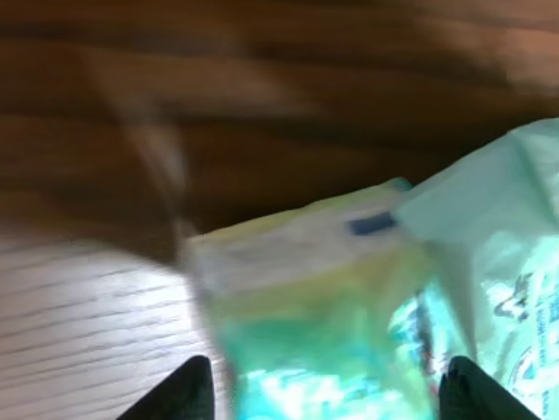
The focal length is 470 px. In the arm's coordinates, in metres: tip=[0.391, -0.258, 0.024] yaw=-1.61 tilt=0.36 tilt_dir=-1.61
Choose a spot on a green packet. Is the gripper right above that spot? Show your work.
Green packet: pixel (322, 295)
Going straight down, the gripper lands at: (318, 385)
Offset right in the image ≈ 0.001 m
Offset up in the image ≈ 0.021 m
Image right, in the arm's axes = (cos(yaw), sin(yaw)) = (cos(-1.61), sin(-1.61)) = (-0.039, -0.999)
Image up, in the arm's axes = (-sin(yaw), cos(yaw)) = (0.999, -0.039)
Move = offset right × image right + offset up × image up = 0.001 × (-0.039, -0.999) + 0.021 × (0.999, -0.039) = (0.021, -0.002) m
Goal = tip + move = (0.391, -0.258) + (0.021, -0.002) = (0.412, -0.260) m
Length of the move = √(0.021² + (-0.002)²) = 0.021 m
Lined up (within 0.02 m)? 0.021 ≥ 0.02, so no
